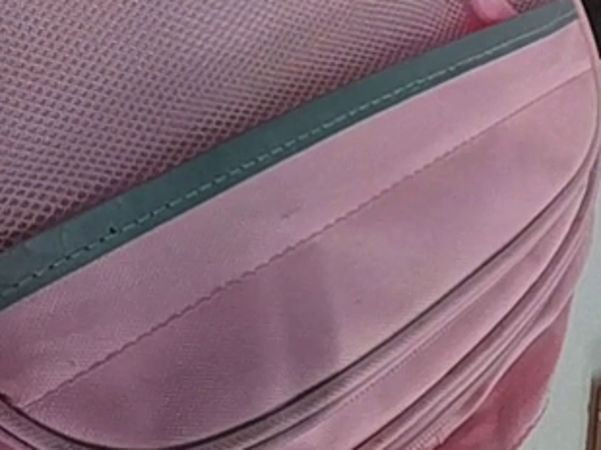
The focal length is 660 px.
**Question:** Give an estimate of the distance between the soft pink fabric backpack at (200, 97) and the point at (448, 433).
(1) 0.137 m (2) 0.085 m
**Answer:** 1

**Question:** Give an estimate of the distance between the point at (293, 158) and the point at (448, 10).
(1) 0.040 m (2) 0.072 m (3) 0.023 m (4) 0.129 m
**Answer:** 2

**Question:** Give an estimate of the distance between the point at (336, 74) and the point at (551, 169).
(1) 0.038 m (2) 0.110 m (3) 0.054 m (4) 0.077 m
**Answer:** 4

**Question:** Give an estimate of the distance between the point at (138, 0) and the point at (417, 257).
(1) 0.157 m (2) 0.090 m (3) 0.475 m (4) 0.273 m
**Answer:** 2

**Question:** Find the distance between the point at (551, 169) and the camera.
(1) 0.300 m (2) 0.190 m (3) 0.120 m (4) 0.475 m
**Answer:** 2

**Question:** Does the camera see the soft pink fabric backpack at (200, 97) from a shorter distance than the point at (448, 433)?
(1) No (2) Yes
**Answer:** 2

